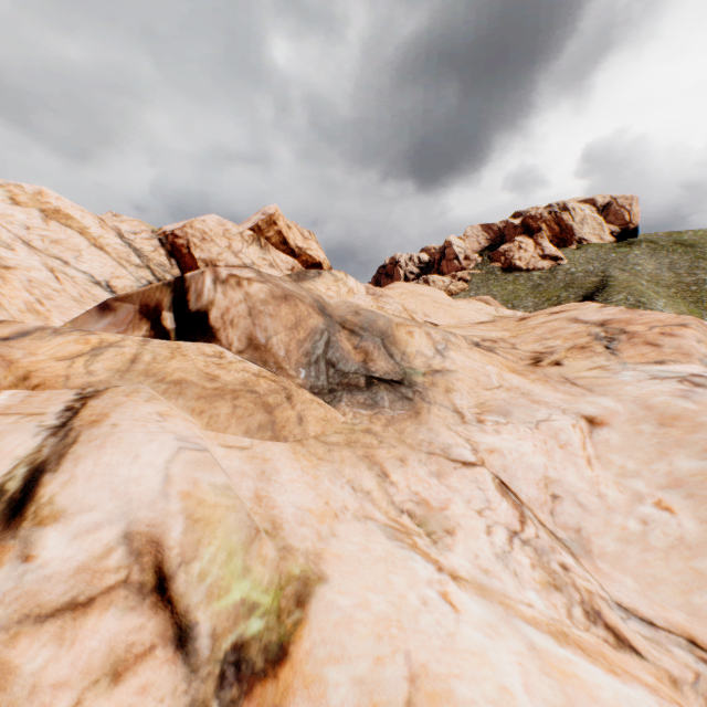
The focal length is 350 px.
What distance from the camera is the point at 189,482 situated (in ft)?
14.8

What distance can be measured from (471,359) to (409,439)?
5495 mm

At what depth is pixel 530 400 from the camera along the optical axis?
10016 millimetres

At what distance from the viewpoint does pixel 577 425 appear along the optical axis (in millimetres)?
8695

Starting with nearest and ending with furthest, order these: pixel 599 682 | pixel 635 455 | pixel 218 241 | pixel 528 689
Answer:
pixel 528 689, pixel 599 682, pixel 635 455, pixel 218 241

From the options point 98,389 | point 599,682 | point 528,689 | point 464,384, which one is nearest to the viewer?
point 528,689

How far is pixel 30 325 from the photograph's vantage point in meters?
7.49

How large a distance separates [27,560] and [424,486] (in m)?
5.76

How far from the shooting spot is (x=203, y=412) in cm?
746

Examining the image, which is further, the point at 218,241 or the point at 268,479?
the point at 218,241

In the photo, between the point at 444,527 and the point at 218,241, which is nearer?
the point at 444,527

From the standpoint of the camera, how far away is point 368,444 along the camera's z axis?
7.99 meters

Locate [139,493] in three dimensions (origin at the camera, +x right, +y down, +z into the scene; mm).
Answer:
(-2530, 1654, 4184)

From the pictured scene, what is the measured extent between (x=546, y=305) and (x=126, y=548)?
68292mm

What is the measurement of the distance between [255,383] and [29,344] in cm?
447

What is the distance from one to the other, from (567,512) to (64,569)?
806 centimetres

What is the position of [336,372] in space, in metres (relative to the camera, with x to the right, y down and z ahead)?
(-0.49, 0.56, 10.20)

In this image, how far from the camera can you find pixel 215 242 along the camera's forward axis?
21125mm

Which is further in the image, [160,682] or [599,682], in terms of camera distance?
[599,682]

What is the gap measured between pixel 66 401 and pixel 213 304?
4001mm

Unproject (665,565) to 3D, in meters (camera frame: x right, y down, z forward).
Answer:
(5.34, 3.62, 6.05)

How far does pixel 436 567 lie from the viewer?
5180 mm

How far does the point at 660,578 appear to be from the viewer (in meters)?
5.91
